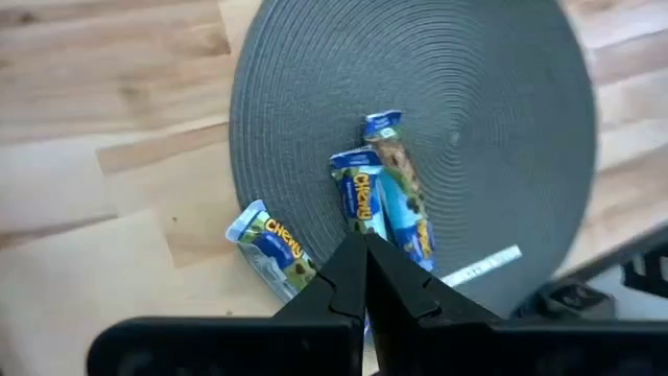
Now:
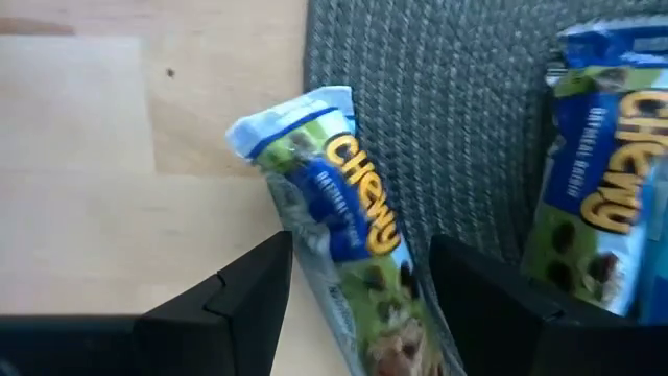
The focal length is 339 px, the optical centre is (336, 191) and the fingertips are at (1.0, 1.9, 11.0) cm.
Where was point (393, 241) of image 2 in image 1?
[301, 252]
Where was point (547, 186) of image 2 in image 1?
[346, 212]
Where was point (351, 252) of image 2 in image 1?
[287, 262]
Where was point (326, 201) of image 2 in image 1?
[272, 246]
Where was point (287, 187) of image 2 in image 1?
[253, 248]
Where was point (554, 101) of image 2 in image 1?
[337, 182]
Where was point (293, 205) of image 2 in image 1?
[256, 254]
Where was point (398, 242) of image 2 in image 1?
[303, 253]
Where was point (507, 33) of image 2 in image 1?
[312, 162]
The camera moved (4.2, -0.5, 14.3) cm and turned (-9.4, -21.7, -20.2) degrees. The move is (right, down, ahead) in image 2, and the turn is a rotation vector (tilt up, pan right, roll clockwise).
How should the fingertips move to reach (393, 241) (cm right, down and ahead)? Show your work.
Same point in image 1: (301, 252)
Lens distortion: small
With the camera's turn undone = (301, 252) rotated by (9.4, 21.7, 20.2) degrees = (419, 204)
Parallax in y = 204 - 241 = -37 px
Pixels from centre = 204 - 191 = 13 px
Depth = (focal length × move down - pixels from centre × move ahead) / parallax = (339 × (-0.5) - 13 × 14.3) / (-37) = (-169.5 - 185.9) / (-37) = -355.4 / (-37) = 9.6 cm
Right of the camera = (x - centre x) × depth / focal length = (393 - 336) × 9.6 / 339 = 1.6 cm
Down from the camera = (y - centre y) × depth / focal length = (241 - 191) × 9.6 / 339 = 1.4 cm
From the fingertips = (right, down, depth) - fingertips = (1.6, 1.4, 9.6) - (1.0, 1.9, 11.0) = (0.6, -0.5, -1.4) cm
Would closing now pinch that exact spot? yes
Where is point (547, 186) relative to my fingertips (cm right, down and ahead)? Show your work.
Same point in image 1: (346, 212)
Lens distortion: too large to triangulate
Estimated depth ≈ 9.5 cm
Right of the camera = (x - centre x) × depth / focal length = (547 - 336) × 9.5 / 339 = 5.9 cm
Down from the camera = (y - centre y) × depth / focal length = (186 - 191) × 9.5 / 339 = -0.1 cm
From the fingertips = (right, down, depth) - fingertips = (5.9, -0.1, 9.5) - (1.0, 1.9, 11.0) = (4.9, -2.0, -1.5) cm
Would closing now pinch that exact spot? no
